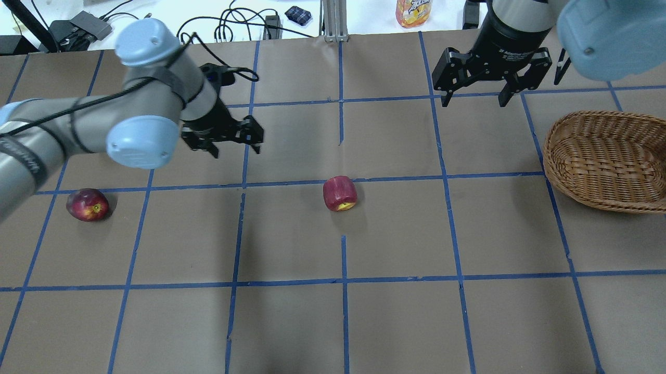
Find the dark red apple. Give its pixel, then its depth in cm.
(87, 204), 82.2 cm
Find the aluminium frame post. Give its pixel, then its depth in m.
(332, 13), 0.980 m
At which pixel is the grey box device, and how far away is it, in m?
(78, 34), 1.228 m
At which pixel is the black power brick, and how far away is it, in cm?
(271, 20), 121.1 cm
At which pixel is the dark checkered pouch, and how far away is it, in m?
(302, 17), 1.205 m
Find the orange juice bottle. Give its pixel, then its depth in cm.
(409, 13), 114.2 cm
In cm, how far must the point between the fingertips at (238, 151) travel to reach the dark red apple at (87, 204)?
37.7
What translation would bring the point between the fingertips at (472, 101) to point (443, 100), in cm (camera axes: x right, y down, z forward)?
-5.0, 0.2, -1.2
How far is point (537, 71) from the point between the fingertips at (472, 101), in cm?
10.1
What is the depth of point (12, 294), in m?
0.809
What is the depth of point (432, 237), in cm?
81.6
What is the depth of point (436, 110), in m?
0.952
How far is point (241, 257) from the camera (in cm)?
82.3
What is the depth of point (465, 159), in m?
0.893
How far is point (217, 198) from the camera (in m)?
0.881
